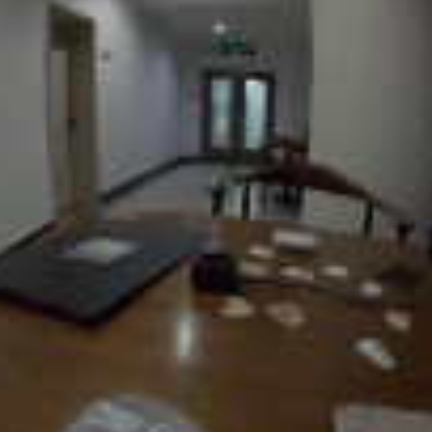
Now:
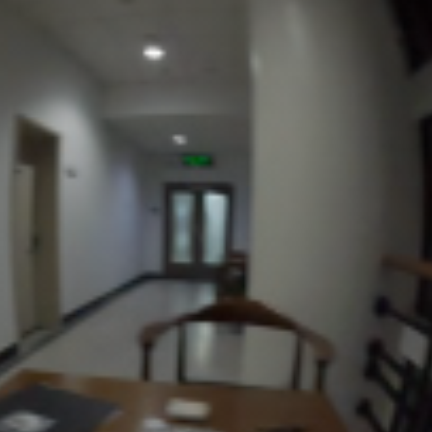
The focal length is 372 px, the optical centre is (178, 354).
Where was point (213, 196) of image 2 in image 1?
[254, 84]
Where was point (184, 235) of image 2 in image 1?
[223, 120]
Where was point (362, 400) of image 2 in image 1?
hidden
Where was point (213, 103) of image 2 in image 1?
out of view
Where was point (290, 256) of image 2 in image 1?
[356, 129]
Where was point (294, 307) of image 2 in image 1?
[359, 180]
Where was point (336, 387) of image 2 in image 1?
hidden
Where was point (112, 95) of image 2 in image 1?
out of view
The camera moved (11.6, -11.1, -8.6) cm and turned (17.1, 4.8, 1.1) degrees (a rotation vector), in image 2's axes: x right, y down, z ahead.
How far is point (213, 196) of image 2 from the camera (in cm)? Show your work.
Same point in image 1: (254, 84)
Lens distortion: too large to triangulate
Depth by eye ≈ 626.5 cm
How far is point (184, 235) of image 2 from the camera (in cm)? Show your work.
Same point in image 1: (223, 120)
Lens distortion: too large to triangulate
Depth by eye ≈ 659.6 cm
